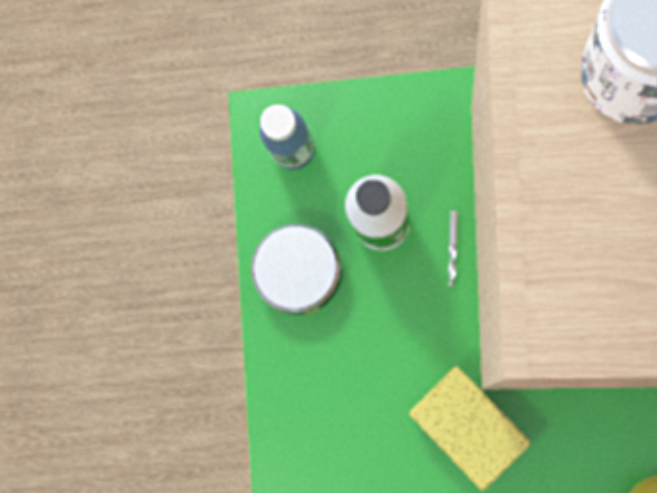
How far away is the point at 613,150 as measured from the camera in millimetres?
662

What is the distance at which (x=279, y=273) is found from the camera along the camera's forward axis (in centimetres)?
101.9

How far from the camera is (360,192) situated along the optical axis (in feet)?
3.007

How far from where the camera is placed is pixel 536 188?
26.14 inches

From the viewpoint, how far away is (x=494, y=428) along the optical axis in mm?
972

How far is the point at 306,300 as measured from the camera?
101.3 centimetres

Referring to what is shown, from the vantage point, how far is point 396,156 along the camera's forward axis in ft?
3.476

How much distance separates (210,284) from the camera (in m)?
1.981
